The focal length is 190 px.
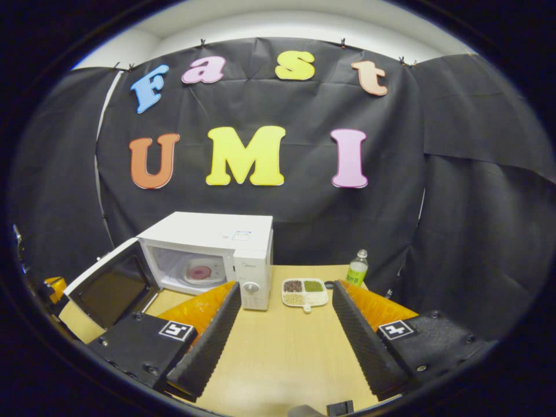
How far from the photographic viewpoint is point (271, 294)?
586mm

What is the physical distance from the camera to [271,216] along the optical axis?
740 mm

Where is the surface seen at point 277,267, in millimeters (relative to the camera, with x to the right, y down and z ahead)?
(-2, 288, 765)

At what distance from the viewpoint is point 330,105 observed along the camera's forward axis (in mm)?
713

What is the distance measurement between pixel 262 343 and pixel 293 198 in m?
0.661

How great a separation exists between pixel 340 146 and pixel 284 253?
0.635 metres

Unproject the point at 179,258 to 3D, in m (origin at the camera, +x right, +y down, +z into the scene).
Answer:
(-0.384, 0.215, 0.622)

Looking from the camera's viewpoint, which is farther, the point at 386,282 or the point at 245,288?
the point at 386,282

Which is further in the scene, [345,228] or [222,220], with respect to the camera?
[345,228]

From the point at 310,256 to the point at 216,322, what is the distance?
0.859 m

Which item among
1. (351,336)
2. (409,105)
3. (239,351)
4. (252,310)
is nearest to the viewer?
(351,336)

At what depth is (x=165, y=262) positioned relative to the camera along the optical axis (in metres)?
0.561

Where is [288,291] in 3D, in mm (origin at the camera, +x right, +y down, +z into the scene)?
(37, 326, 587)

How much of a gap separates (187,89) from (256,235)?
2.872ft

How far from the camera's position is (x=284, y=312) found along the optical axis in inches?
19.50

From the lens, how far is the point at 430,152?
653 millimetres

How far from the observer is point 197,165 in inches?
30.91

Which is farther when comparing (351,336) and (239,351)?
(239,351)

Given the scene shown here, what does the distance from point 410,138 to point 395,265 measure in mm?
810

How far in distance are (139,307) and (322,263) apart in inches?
33.65

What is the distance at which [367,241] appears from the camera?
0.852 meters

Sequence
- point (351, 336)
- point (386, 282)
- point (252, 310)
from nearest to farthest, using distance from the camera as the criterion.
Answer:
point (351, 336)
point (252, 310)
point (386, 282)

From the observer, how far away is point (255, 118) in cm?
76.1
